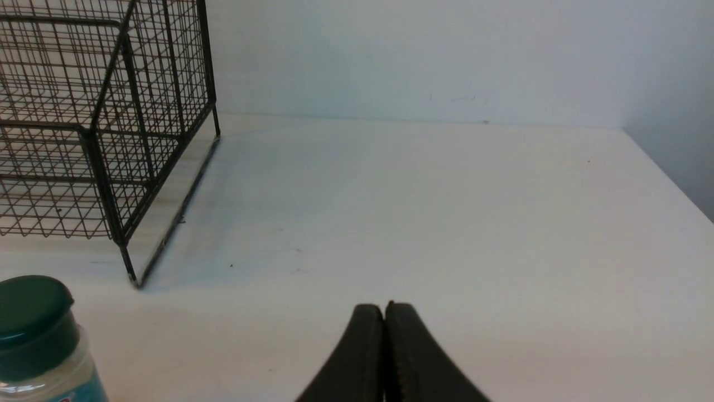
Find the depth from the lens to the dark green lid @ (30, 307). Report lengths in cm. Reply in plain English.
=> Depth: 18.7 centimeters.
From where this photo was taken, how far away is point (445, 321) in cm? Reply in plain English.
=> The depth is 33.0 centimeters.
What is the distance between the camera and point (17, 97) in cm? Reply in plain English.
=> 56.3 centimeters.
